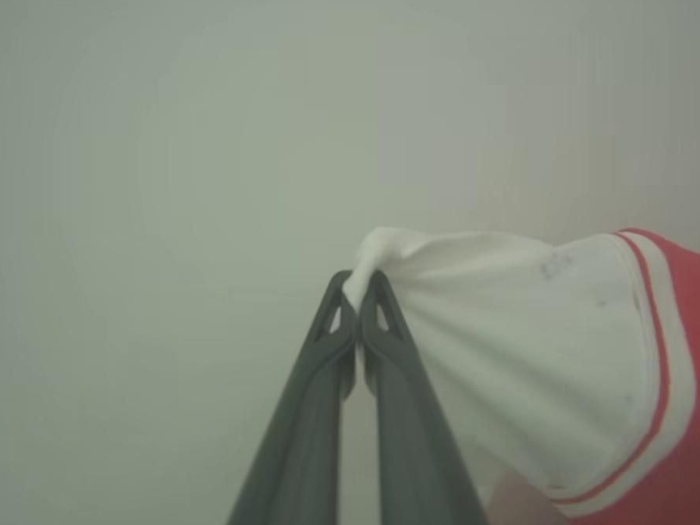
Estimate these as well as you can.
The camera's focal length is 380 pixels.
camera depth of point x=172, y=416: 0.337 metres
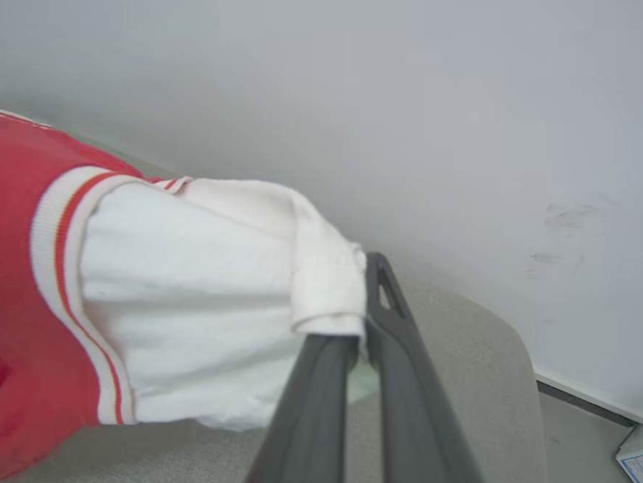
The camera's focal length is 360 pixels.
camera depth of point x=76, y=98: 0.704 metres
